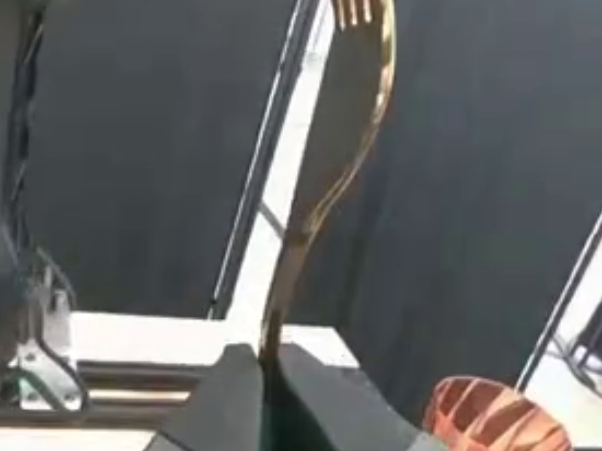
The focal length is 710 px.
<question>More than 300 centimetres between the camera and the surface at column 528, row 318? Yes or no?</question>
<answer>no</answer>
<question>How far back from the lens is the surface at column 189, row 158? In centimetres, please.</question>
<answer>I'd say 143.2 centimetres.</answer>
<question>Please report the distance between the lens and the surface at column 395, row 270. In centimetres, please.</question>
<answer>It's roughly 174.7 centimetres from the lens.</answer>
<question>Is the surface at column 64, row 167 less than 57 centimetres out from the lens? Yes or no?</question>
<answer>no</answer>
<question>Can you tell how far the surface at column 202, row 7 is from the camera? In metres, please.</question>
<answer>The camera is 1.311 metres from the surface at column 202, row 7.</answer>
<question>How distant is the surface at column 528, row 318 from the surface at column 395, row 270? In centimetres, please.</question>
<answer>That's roughly 42.9 centimetres.</answer>
